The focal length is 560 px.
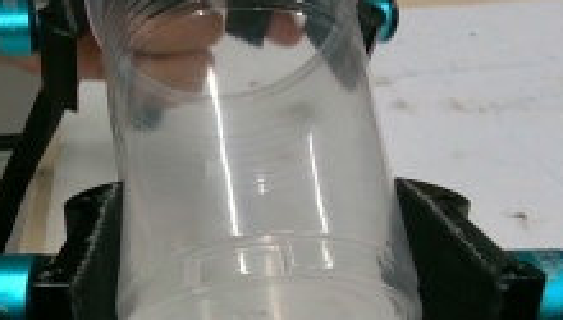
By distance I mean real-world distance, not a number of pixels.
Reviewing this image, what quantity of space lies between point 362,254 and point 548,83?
42.0 centimetres

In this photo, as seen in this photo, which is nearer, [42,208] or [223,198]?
[223,198]

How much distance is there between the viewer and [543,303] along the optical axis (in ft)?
0.264

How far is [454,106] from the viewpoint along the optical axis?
0.420 metres

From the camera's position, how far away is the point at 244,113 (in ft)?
0.290

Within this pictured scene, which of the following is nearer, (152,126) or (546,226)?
(152,126)

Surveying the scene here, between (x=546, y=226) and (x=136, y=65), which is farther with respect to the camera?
(x=546, y=226)

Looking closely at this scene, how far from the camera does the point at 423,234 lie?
0.318 ft

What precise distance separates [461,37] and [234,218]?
0.483 m

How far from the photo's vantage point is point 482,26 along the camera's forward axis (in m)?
0.539

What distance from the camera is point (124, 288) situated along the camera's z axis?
0.083 metres

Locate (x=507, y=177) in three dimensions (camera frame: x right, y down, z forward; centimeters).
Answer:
(13.2, 1.1, 35.1)

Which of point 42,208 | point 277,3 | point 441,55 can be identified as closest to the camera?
point 277,3

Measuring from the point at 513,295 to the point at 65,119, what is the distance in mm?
369

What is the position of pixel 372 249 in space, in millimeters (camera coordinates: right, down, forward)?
(13, 13, 84)

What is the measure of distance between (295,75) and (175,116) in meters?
0.021

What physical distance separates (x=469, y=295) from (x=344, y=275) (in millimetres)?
19

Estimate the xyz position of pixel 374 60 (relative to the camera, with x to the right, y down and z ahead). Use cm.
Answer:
(7.4, -8.1, 47.8)

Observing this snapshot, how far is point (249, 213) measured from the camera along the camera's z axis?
0.267 feet

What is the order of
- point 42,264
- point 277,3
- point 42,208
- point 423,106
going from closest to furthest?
1. point 42,264
2. point 277,3
3. point 42,208
4. point 423,106

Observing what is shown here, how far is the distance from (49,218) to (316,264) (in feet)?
0.855

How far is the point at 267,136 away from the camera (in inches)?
3.43

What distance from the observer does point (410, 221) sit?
103mm
